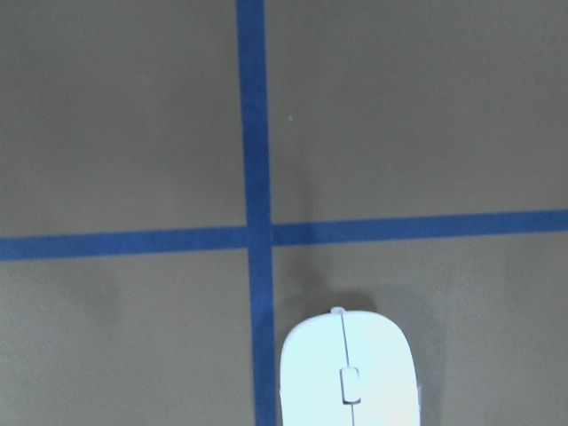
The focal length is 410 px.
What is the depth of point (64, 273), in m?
0.168
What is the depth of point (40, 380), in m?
0.179
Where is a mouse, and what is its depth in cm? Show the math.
Location: (348, 374)
Endpoints: (280, 366), (414, 366)
Span in the image = 414 − 280 = 134 px
True span ≈ 5.7 cm
Depth = focal length × true span ÷ span in the image = 410 × 5.7 ÷ 134 = 17.4 cm
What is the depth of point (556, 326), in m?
0.195
